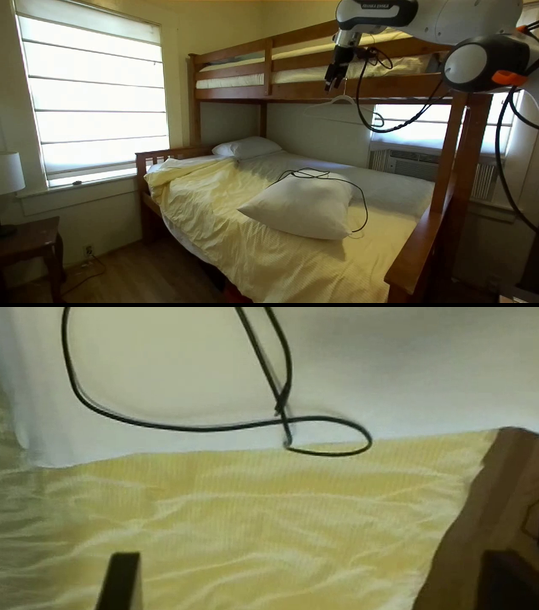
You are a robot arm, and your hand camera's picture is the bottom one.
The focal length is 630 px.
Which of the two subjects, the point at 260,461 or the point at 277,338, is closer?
the point at 277,338

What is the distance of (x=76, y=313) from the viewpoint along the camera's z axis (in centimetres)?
64.3

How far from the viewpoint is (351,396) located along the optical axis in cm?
66.4

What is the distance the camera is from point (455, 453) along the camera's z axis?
866mm

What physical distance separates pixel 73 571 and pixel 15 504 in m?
0.164

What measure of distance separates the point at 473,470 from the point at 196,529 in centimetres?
41.2

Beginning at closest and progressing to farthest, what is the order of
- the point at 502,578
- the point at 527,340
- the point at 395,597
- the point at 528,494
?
the point at 502,578, the point at 527,340, the point at 395,597, the point at 528,494

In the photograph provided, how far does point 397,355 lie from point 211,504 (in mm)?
415

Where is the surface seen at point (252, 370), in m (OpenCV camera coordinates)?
(-0.020, -0.091, 0.662)

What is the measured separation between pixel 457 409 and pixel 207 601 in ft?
1.934

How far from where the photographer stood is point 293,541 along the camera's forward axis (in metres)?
0.971

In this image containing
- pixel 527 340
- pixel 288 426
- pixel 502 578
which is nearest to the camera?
pixel 502 578

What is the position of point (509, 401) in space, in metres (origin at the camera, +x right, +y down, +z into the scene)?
(0.232, -0.054, 0.649)

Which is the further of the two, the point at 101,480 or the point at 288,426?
the point at 101,480

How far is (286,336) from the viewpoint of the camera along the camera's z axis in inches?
25.07

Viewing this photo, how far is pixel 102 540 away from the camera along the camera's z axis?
1026 mm

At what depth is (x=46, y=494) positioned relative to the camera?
981mm

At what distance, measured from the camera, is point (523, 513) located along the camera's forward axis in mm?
1897

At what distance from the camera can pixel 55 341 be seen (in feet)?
2.176

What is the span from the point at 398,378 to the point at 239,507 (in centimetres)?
37.5

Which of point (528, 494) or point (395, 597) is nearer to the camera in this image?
point (395, 597)

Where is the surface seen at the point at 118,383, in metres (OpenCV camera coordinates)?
(-0.168, -0.083, 0.686)

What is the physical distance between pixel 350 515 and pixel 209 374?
363mm
